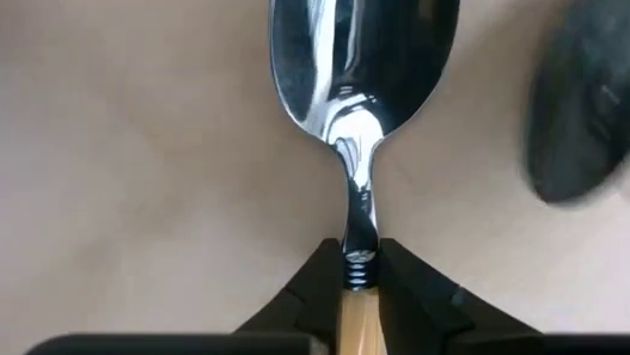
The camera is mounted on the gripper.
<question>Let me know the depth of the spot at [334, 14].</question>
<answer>0.088 meters</answer>
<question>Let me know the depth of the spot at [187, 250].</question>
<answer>0.106 meters</answer>
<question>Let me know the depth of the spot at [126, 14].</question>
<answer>0.087 meters</answer>
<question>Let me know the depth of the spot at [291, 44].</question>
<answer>0.090 meters</answer>
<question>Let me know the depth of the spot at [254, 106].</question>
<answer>0.097 meters</answer>
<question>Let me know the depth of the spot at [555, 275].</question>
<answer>0.124 meters</answer>
